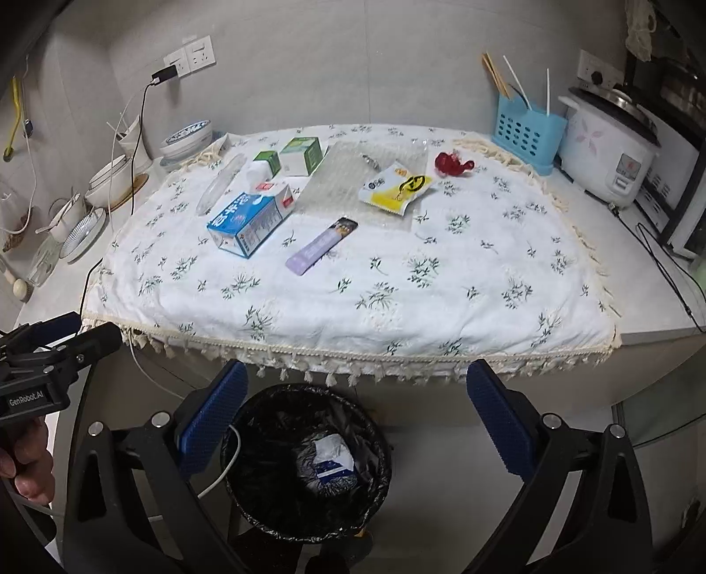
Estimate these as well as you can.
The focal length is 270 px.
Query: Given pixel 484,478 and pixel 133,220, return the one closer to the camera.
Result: pixel 133,220
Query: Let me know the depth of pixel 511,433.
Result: 67 mm
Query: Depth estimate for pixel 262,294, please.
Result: 279 mm
